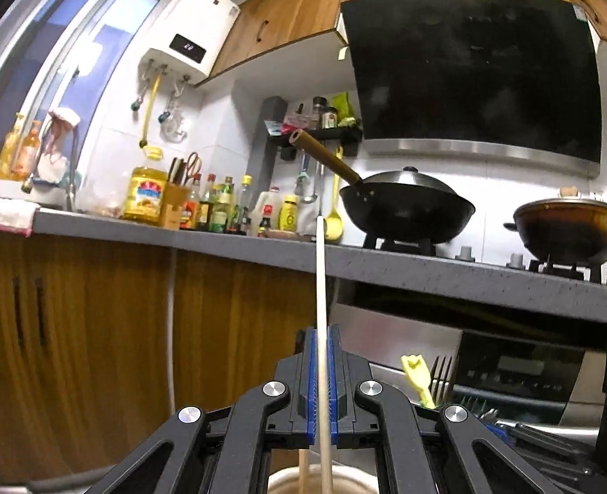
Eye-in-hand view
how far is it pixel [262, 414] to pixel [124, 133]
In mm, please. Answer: approximately 1294 mm
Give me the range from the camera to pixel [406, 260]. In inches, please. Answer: approximately 12.8 in
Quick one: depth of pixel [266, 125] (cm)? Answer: approximately 115.7 cm
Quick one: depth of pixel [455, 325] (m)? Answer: approximately 0.321 m
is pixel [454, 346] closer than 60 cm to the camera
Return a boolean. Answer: true
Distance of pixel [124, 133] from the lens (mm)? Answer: approximately 937 mm
